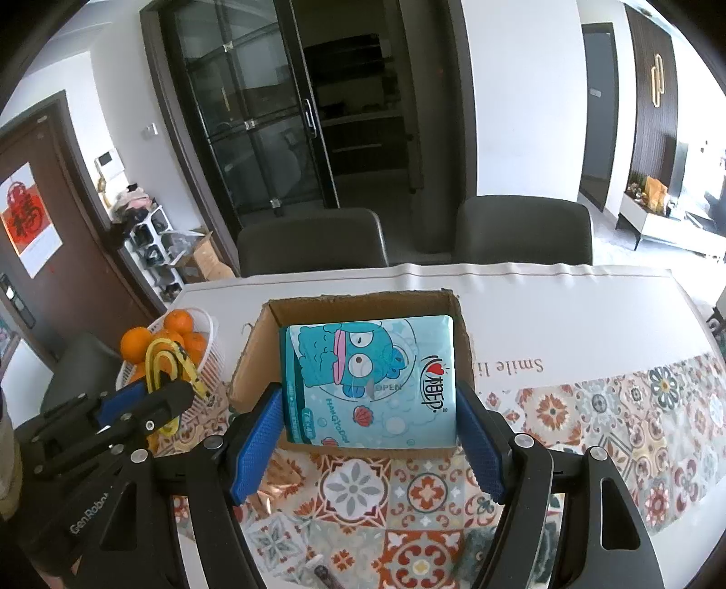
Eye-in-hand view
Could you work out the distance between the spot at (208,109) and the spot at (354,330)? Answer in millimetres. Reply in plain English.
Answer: I get 1702 mm.
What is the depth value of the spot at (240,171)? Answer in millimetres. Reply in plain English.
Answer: Looks like 1345 mm.
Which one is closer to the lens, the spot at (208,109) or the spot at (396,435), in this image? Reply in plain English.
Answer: The spot at (396,435) is the nearer one.
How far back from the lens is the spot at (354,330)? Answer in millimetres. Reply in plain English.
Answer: Approximately 104 mm.
